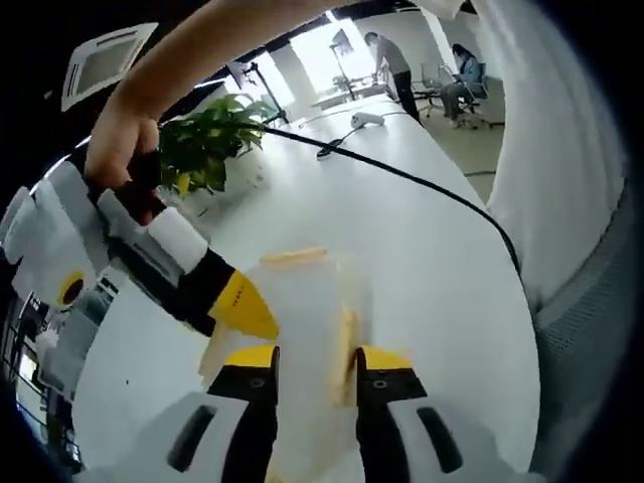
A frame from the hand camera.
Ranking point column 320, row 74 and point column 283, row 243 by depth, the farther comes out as point column 320, row 74.
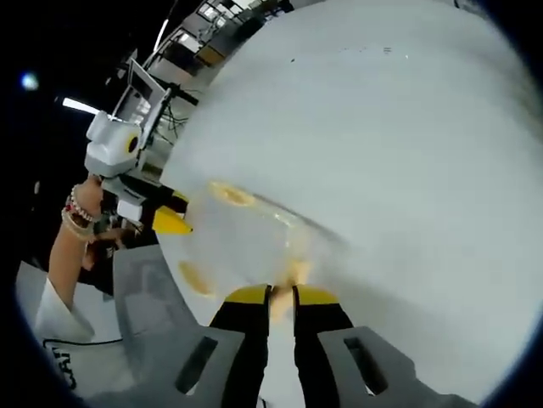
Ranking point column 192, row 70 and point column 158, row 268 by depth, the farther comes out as point column 192, row 70.
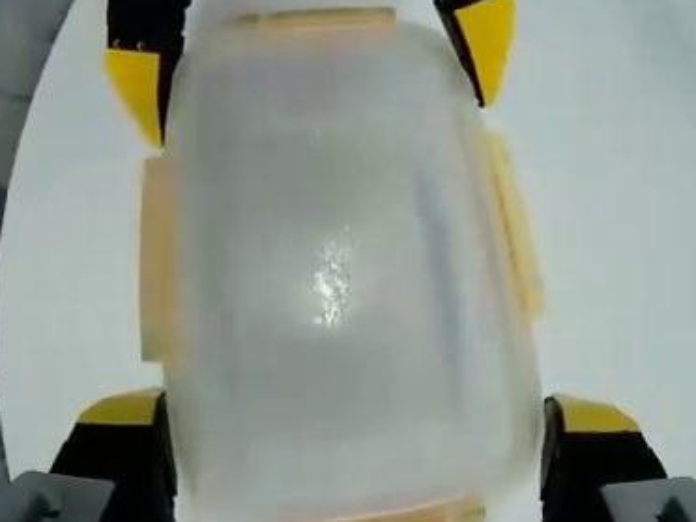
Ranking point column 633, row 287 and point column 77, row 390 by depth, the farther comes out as point column 633, row 287.
